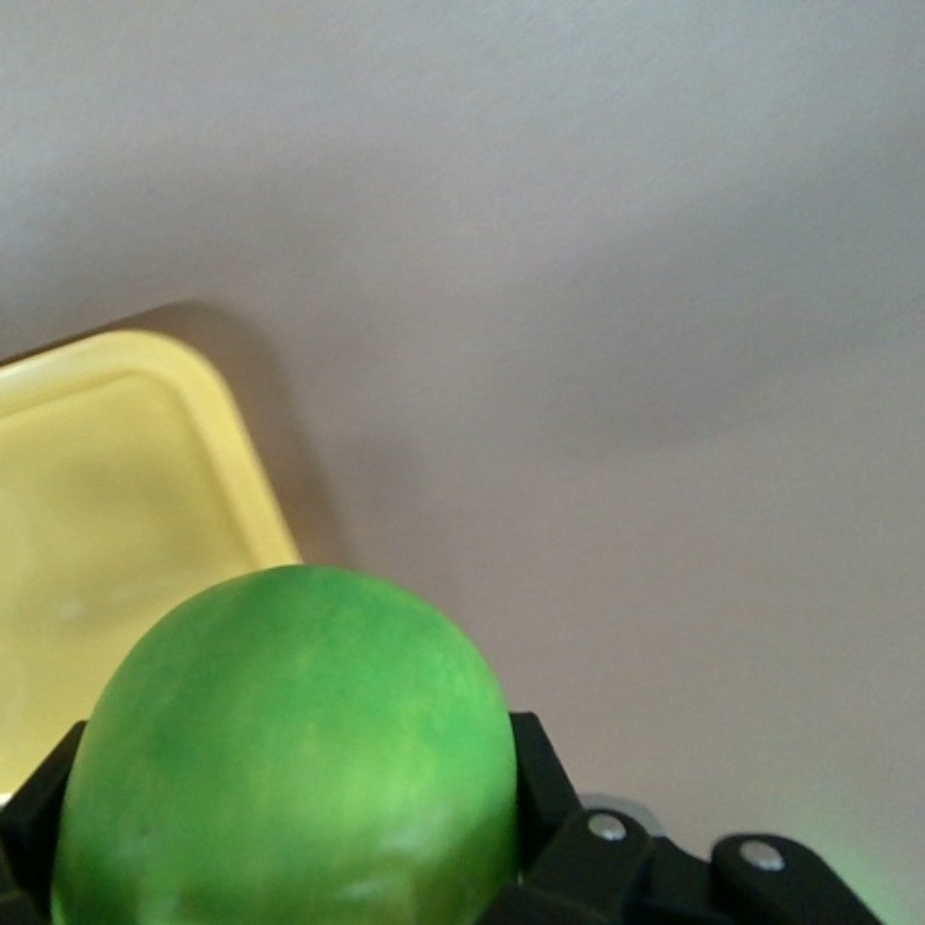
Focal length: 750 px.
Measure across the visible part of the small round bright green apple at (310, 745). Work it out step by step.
Physical size ≈ 7.1 cm
Endpoints: (81, 745), (511, 745)
Apparent size = 511 - 81 = 430 px
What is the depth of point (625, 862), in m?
0.099
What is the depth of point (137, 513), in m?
0.326
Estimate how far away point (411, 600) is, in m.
0.137
